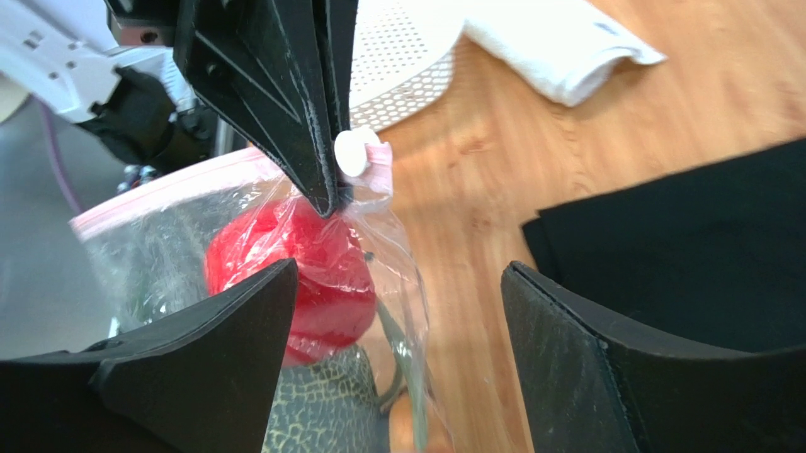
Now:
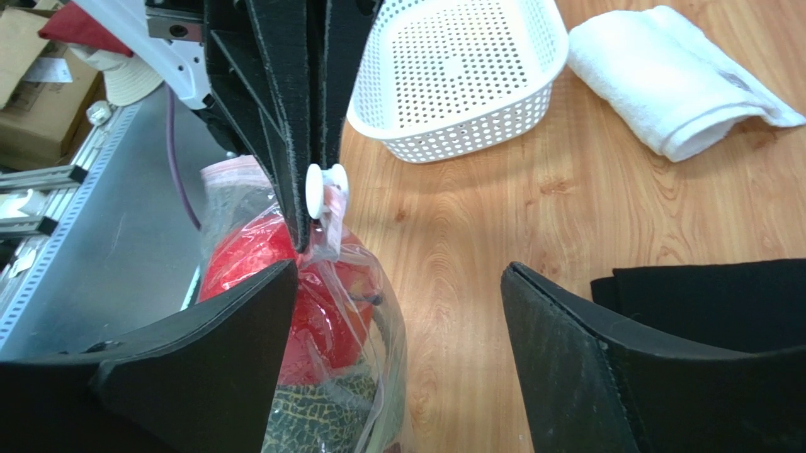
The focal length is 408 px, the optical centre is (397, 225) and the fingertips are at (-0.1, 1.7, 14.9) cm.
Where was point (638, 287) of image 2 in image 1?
[561, 221]
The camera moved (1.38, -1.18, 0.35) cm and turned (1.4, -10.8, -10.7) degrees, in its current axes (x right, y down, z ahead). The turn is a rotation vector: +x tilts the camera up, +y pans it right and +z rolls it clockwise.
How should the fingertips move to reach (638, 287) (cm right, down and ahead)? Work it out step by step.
Match in image 1: (561, 221)
Lens distortion: small, but the point shifts too little to triangulate reliably
Estimated depth ≈ 32.9 cm
Right of the camera ≈ 19.7 cm
Down from the camera ≈ 5.1 cm
From the fingertips = (right, down, depth) - fingertips = (19.7, 5.1, 32.9) - (-0.1, 1.7, 14.9) = (19.8, 3.4, 18.0) cm
Is that point where the fingertips would close? no
